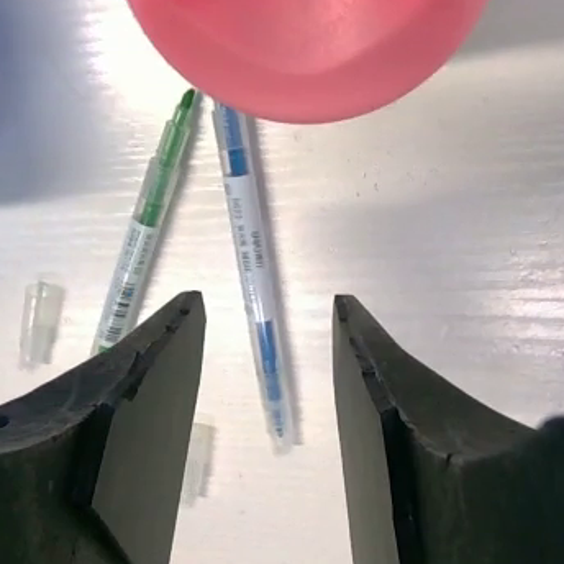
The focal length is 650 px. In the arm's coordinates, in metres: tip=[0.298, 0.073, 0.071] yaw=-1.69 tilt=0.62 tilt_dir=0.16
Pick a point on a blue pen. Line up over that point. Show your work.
Blue pen: at (230, 125)
Where the gripper would land: (308, 236)
Offset right in the image ≈ -0.023 m
Offset up in the image ≈ 0.034 m
Image right, in the arm's axes = (cos(yaw), sin(yaw)) = (cos(-1.69), sin(-1.69)) = (-0.119, -0.993)
Image up, in the arm's axes = (-sin(yaw), cos(yaw)) = (0.993, -0.119)
Move = offset right · image right + offset up · image up = -0.023 · (-0.119, -0.993) + 0.034 · (0.993, -0.119) = (0.036, 0.019) m
Target = tip + move = (0.298, 0.073) + (0.036, 0.019) = (0.334, 0.092) m
Distance to move = √(0.036² + 0.019²) = 0.041 m
Already lined up (within 0.02 m)? 0.041 ≥ 0.02, so no
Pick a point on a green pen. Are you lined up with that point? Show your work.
Green pen: at (164, 169)
Where the gripper would land: (308, 236)
Offset right in the image ≈ -0.046 m
Offset up in the image ≈ 0.020 m
Image right, in the arm's axes = (cos(yaw), sin(yaw)) = (cos(-1.69), sin(-1.69)) = (-0.119, -0.993)
Image up, in the arm's axes = (-sin(yaw), cos(yaw)) = (0.993, -0.119)
Move = offset right · image right + offset up · image up = -0.046 · (-0.119, -0.993) + 0.020 · (0.993, -0.119) = (0.025, 0.043) m
Target = tip + move = (0.298, 0.073) + (0.025, 0.043) = (0.323, 0.116) m
Distance to move = √(0.025² + 0.043²) = 0.050 m
Lined up (within 0.02 m)? 0.050 ≥ 0.02, so no
